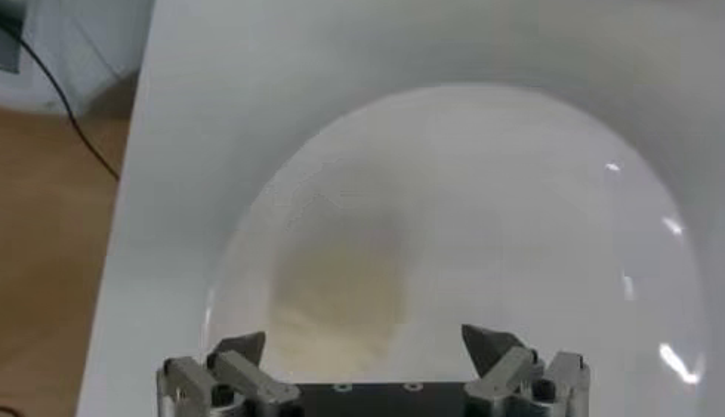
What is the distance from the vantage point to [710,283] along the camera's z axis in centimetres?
34.3

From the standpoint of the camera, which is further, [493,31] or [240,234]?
[493,31]

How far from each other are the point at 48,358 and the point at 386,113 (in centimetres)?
101.3

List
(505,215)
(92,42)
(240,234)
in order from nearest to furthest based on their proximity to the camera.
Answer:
(240,234)
(505,215)
(92,42)

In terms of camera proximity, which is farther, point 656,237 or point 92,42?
point 92,42

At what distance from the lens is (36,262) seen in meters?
0.948

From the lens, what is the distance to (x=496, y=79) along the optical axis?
0.310 metres

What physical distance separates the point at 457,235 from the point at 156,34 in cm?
21.2

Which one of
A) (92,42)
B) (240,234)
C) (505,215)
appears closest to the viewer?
(240,234)

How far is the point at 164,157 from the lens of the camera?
280mm

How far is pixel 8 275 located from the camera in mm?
939

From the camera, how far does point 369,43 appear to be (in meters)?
0.296

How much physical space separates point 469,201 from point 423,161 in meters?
0.039

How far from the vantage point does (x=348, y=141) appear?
27.4cm

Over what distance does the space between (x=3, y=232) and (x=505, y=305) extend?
1020 mm

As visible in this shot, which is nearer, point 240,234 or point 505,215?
point 240,234

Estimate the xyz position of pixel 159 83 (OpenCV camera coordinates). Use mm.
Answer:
(-117, -72, 278)

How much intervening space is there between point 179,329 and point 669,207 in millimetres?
306

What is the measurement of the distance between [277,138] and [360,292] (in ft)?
0.342

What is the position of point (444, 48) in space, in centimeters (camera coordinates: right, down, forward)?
(5.0, -9.8, 30.4)

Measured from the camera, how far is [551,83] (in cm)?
31.8

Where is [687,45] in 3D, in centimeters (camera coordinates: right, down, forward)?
(21.6, -10.8, 33.3)

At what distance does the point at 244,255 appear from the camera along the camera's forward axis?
0.271 meters
